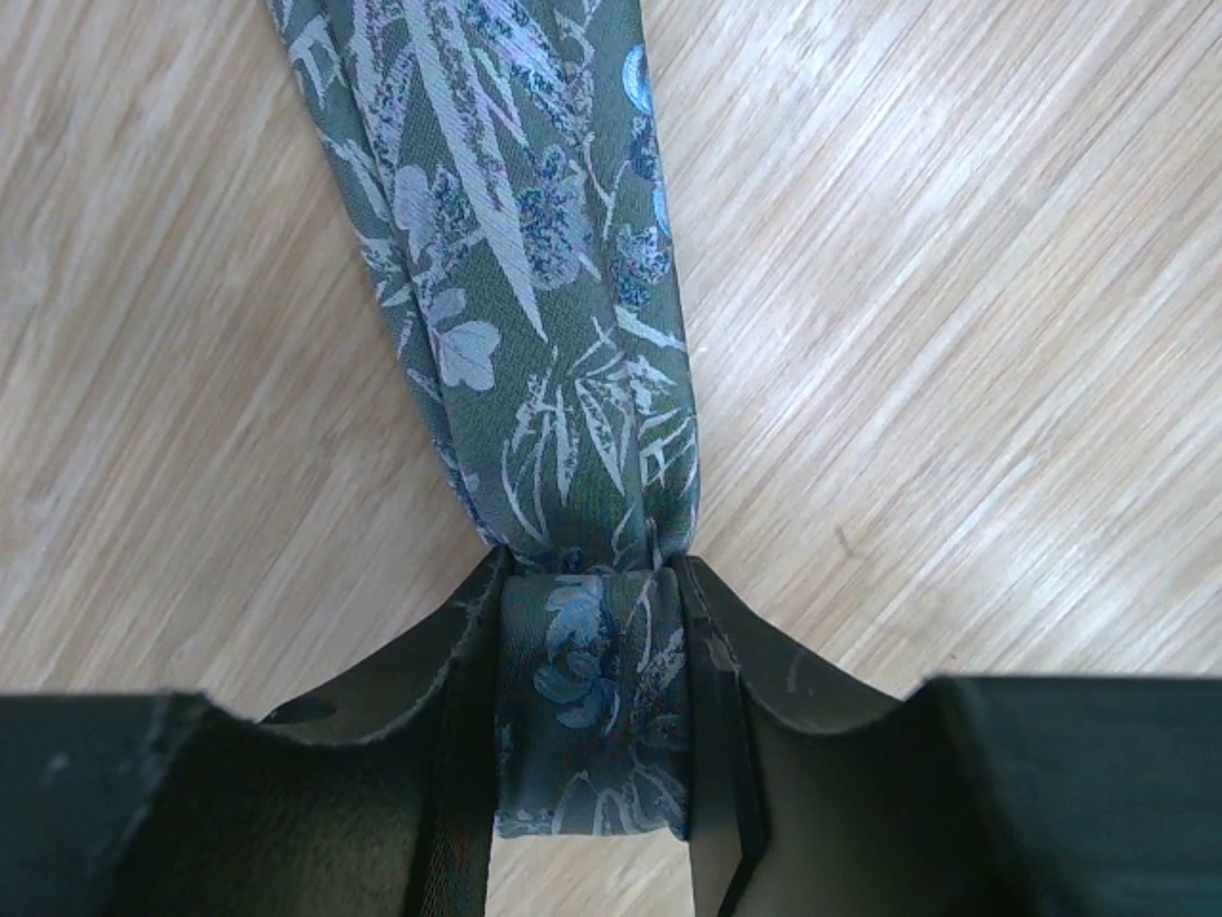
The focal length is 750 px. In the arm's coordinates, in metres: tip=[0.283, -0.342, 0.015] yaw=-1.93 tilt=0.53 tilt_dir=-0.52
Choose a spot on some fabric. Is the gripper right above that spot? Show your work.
Fabric: at (485, 125)
Where the gripper would land: (595, 554)
Gap right in the image ~ -0.017 m
Gap up in the image ~ 0.078 m
Image right, in the arm's axes = (cos(yaw), sin(yaw)) = (cos(-1.93), sin(-1.93)) = (-0.352, -0.936)
Image up, in the arm's axes = (-sin(yaw), cos(yaw)) = (0.936, -0.352)
Move = gap right * image right + gap up * image up = -0.017 * (-0.352, -0.936) + 0.078 * (0.936, -0.352) = (0.079, -0.012) m
New position = tip + move = (0.283, -0.342) + (0.079, -0.012) = (0.362, -0.354) m
Length of the move = sqrt(0.079**2 + (-0.012)**2) = 0.080 m
Lined up (within 0.02 m)? 0.080 >= 0.02, so no
